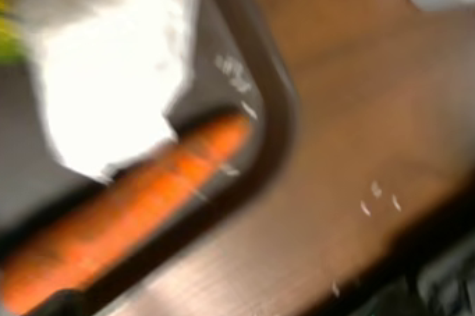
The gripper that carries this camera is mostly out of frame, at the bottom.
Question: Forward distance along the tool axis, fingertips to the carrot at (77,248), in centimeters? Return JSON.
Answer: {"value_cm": 9.3}

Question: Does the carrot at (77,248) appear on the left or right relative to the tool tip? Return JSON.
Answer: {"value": "left"}

